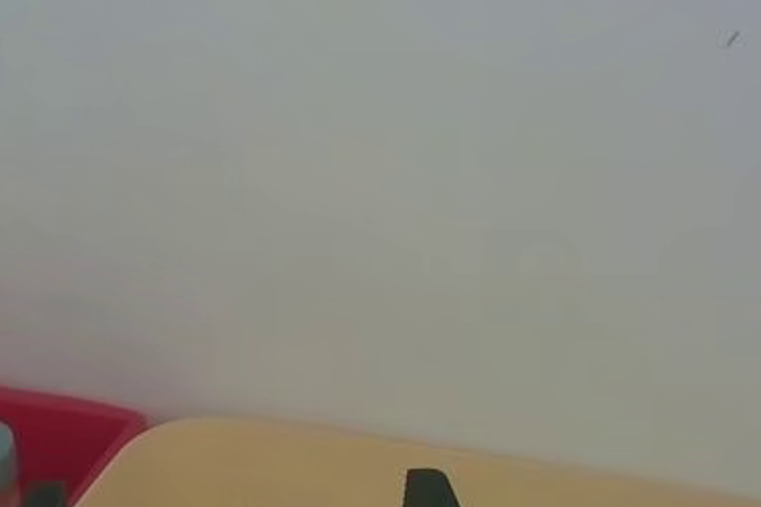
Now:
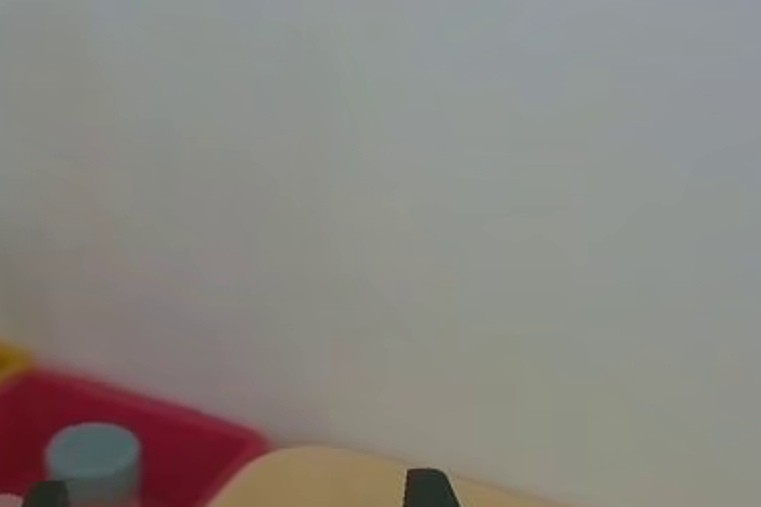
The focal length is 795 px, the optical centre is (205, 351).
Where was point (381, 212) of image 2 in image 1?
[239, 175]
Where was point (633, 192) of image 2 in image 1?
[474, 136]
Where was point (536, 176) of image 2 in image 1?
[384, 127]
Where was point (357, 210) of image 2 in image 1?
[215, 175]
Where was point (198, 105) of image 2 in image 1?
[43, 78]
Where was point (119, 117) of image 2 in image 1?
out of view
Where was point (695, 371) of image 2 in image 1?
[545, 304]
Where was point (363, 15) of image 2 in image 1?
out of view
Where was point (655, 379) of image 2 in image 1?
[510, 316]
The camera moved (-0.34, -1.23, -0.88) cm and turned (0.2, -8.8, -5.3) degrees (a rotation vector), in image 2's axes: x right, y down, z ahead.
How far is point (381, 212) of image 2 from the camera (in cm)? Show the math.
Same point in image 1: (239, 175)
Lens distortion: small
With the camera's turn undone = (239, 175) rotated by (-0.2, 8.8, 5.3) degrees = (379, 184)
Disparity in y = 184 − 212 = -28 px
Pixels from centre = 184 − 351 = -167 px
Depth = (focal length × move down − pixels from centre × move ahead) ÷ disparity = (795 × (-1.23) − (-167) × (-0.88)) ÷ (-28) = (-977.85 − 146.96) ÷ (-28) = -1124.81 ÷ (-28) = 40.2 cm
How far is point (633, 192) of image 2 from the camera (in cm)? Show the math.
Same point in image 1: (474, 136)
Lens distortion: small
With the camera's turn undone = (474, 136) rotated by (-0.2, 8.8, 5.3) degrees = (639, 158)
Disparity in y = 158 − 192 = -34 px
Pixels from centre = 158 − 351 = -193 px
Depth = (focal length × move down − pixels from centre × move ahead) ÷ disparity = (795 × (-1.23) − (-193) × (-0.88)) ÷ (-34) = (-977.85 − 169.84) ÷ (-34) = -1147.69 ÷ (-34) = 33.8 cm
